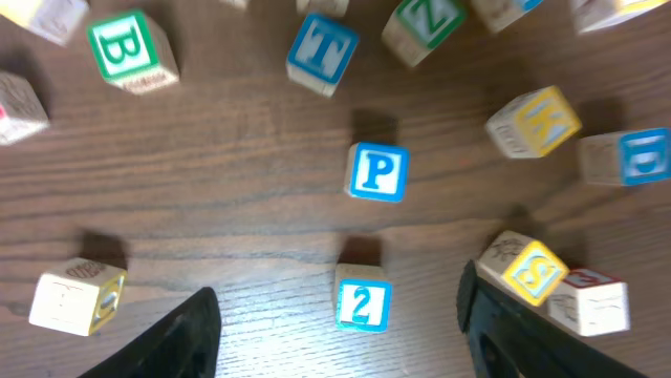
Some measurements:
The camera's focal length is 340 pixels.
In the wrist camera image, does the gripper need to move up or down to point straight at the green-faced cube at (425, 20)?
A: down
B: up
B
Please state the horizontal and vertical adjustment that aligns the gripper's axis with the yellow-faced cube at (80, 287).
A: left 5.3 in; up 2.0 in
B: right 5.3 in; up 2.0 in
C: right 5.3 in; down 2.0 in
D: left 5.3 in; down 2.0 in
D
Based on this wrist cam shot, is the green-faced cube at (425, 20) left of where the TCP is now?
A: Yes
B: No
B
